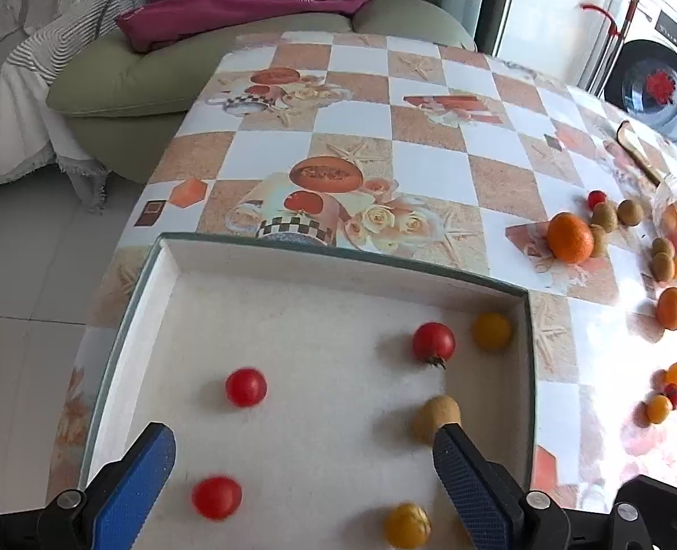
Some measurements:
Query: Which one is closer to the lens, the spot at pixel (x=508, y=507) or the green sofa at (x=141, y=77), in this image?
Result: The spot at pixel (x=508, y=507).
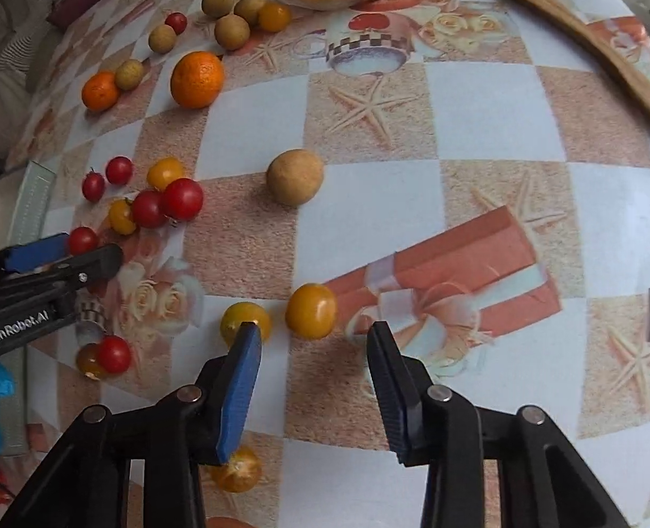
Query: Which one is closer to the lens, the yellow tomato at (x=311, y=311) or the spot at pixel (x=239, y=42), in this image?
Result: The yellow tomato at (x=311, y=311).
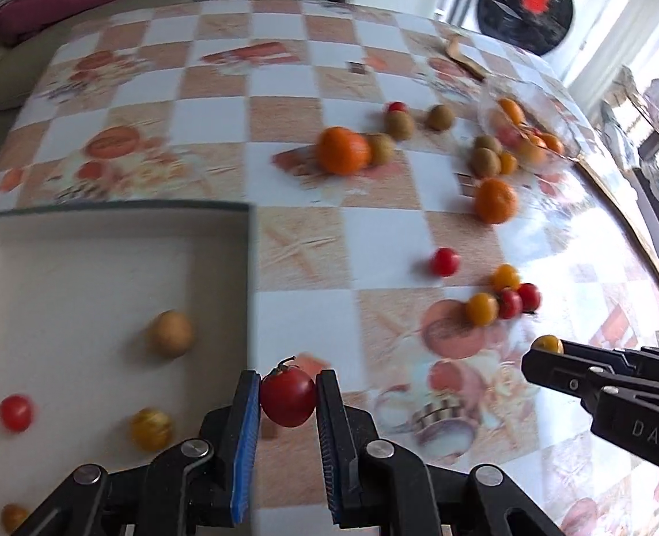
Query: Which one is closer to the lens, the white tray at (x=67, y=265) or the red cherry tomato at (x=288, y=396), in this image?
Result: The red cherry tomato.
